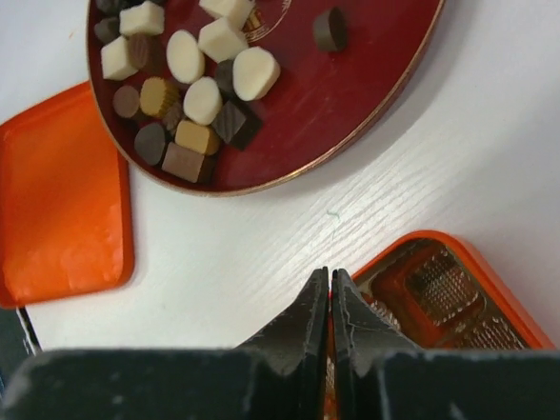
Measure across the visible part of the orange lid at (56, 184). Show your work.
Real size ~ 18.6 cm
Endpoints: (51, 98), (64, 296)
Apparent size = sqrt((64 - 51)**2 + (296 - 98)**2) = 198 px
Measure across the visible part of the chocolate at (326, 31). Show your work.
Real size ~ 2.2 cm
Endpoints: (313, 35), (345, 27)
Apparent size = sqrt((345 - 313)**2 + (35 - 27)**2) = 33 px
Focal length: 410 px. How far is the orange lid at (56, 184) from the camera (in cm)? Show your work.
Depth = focal length * real size / apparent size = 410 * 18.6 / 198 = 38.5 cm
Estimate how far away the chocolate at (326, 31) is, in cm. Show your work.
Depth = focal length * real size / apparent size = 410 * 2.2 / 33 = 27.3 cm
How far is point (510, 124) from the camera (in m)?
0.23
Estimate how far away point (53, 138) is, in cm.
38.7
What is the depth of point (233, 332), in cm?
29.2
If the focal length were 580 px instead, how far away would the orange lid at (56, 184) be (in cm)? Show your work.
Depth = focal length * real size / apparent size = 580 * 18.6 / 198 = 54.5 cm
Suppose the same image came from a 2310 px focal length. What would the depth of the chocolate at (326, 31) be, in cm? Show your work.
Depth = focal length * real size / apparent size = 2310 * 2.2 / 33 = 154.0 cm
